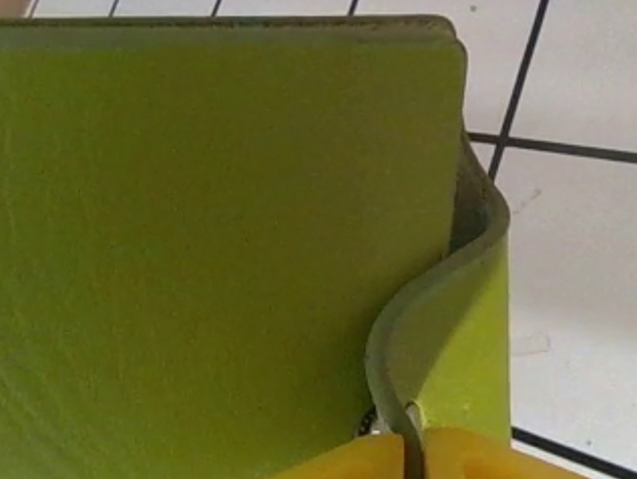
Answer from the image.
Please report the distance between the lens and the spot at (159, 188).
I'd estimate 8.0 centimeters.
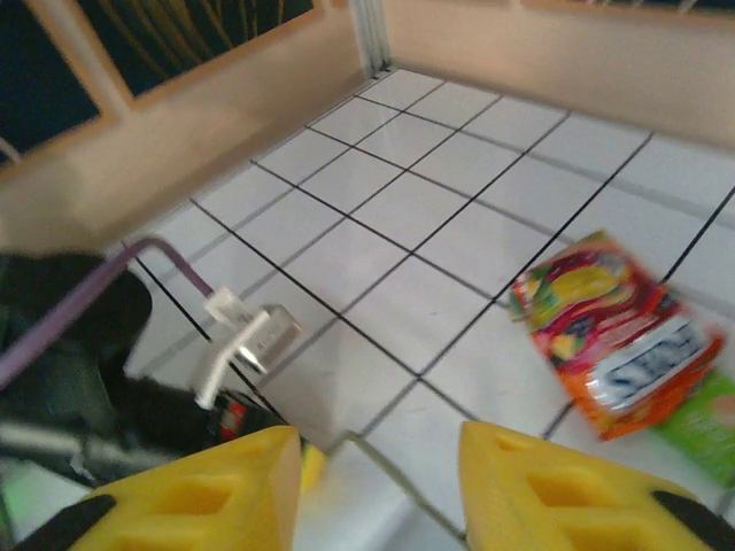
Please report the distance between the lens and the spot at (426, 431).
I'd estimate 33.6 centimeters.
